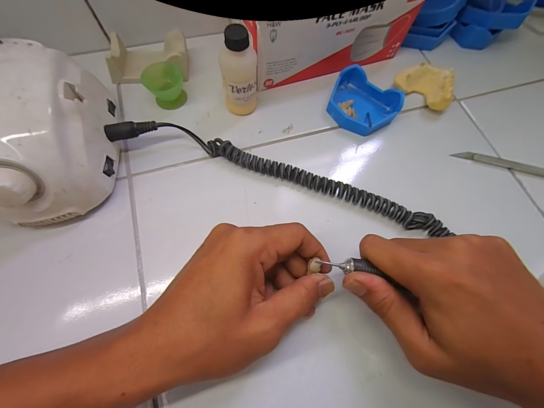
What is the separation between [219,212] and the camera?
0.24 metres

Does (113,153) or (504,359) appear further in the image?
(113,153)

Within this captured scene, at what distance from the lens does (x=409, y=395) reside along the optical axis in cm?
18.9

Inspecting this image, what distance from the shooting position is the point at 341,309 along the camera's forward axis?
8.22 inches

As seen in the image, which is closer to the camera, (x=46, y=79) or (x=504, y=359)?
(x=504, y=359)

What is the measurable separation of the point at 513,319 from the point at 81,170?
1.042 feet

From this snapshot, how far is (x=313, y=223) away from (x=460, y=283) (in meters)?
0.12

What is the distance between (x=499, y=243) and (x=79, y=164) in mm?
332

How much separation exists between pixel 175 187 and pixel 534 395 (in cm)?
29.3

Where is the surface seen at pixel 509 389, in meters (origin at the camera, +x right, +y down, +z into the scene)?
(0.132, 0.103, 0.135)

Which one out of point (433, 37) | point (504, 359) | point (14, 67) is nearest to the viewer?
point (504, 359)

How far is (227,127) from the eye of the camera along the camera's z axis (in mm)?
272

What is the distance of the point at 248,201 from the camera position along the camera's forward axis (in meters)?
0.24

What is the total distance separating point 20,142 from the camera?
0.583ft

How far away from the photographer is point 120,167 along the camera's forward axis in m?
0.25

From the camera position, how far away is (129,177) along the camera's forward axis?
248 mm

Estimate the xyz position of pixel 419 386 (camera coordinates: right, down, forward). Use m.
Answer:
(0.116, 0.143, 0.191)

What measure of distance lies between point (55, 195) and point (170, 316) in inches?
5.90

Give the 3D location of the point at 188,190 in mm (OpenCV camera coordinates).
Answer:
(-85, -14, 247)

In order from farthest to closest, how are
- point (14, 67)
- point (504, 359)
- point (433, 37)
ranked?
point (433, 37), point (14, 67), point (504, 359)

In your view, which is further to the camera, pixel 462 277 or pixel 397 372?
pixel 397 372

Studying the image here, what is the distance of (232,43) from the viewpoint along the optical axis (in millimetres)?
213

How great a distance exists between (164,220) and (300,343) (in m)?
0.17
